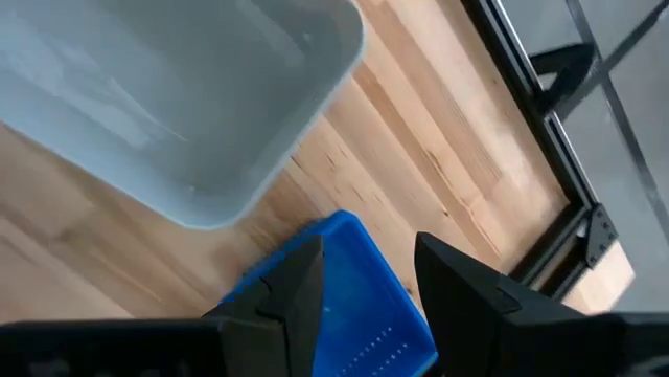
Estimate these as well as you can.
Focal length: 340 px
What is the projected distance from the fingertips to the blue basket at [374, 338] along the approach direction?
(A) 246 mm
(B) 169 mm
(B) 169 mm
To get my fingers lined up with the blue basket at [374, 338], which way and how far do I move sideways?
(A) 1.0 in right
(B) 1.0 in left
(A) 1.0 in right
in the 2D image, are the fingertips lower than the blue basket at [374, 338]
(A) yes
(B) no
(B) no
